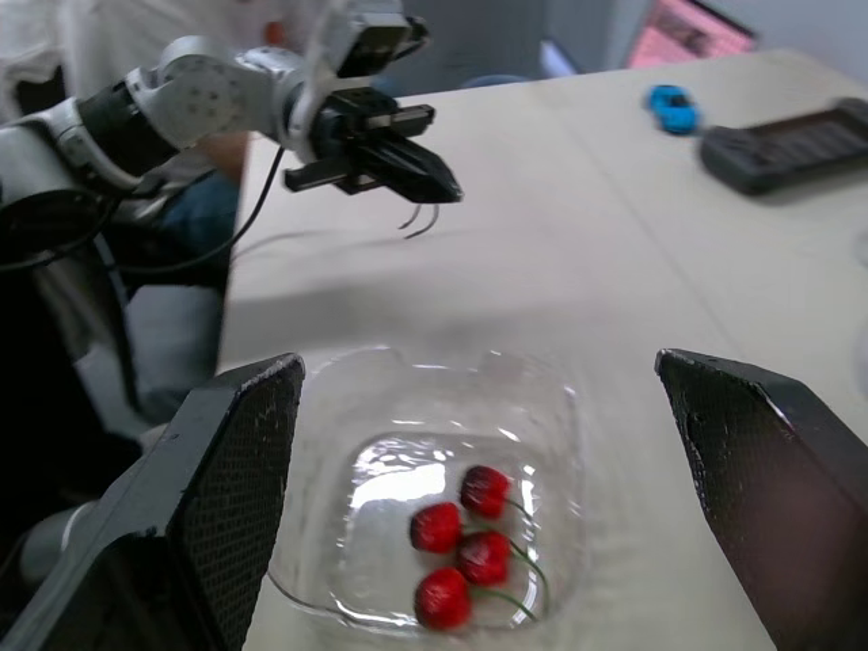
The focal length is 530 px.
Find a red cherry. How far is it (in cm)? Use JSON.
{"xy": [441, 600], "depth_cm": 26.6}
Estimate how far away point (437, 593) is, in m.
0.27
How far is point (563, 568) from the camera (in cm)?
28.7
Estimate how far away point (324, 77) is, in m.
0.33
